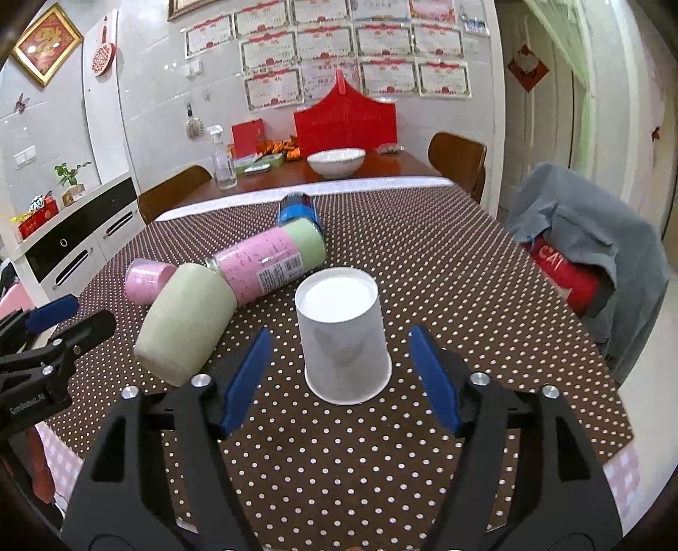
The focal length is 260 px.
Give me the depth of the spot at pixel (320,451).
151 mm
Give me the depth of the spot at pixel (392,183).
603 mm
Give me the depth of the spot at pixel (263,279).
274 mm
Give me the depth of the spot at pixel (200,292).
217 mm
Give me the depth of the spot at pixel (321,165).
679 mm
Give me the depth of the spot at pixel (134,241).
523 mm
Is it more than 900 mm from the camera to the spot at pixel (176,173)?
Yes
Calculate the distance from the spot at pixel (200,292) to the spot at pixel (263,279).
74 mm
